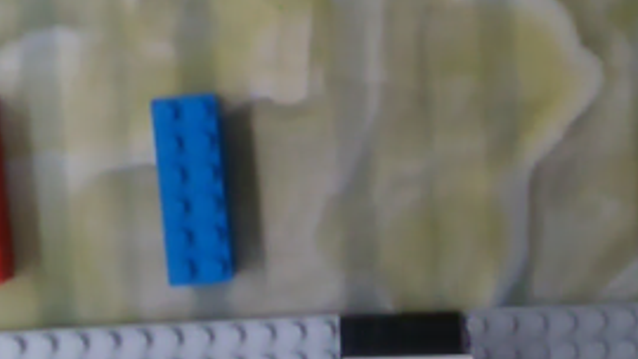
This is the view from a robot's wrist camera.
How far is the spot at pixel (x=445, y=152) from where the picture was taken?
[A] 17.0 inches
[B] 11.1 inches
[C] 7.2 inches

B

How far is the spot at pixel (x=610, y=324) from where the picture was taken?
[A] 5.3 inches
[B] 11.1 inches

B

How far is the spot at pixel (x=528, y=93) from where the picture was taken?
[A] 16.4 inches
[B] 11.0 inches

B

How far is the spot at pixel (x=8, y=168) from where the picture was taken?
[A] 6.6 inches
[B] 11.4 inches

B

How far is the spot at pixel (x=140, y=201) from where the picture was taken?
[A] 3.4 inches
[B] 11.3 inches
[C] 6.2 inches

B

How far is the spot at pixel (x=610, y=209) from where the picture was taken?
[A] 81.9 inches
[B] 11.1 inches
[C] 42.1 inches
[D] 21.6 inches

B

